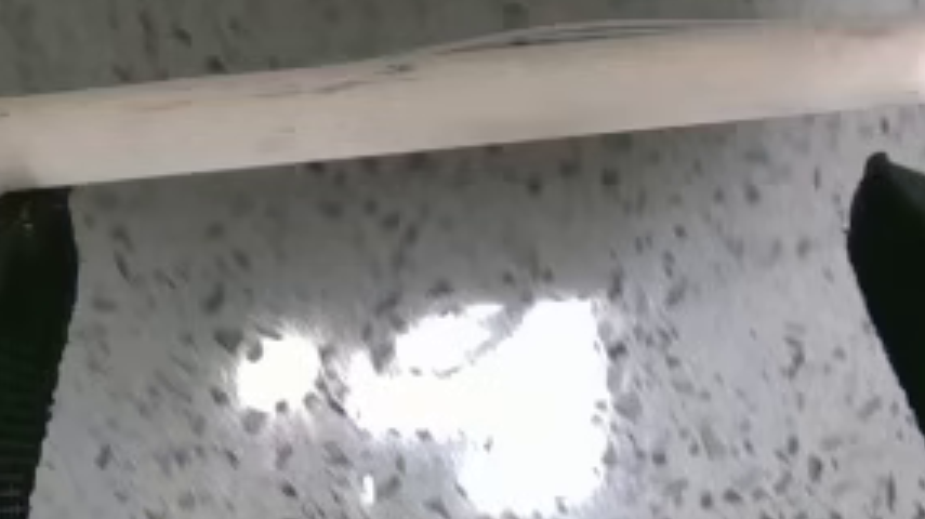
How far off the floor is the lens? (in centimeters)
15.5
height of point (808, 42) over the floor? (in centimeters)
3.9
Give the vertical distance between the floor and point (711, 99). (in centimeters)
4.0
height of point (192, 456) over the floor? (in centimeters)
0.0
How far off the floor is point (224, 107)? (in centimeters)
3.8
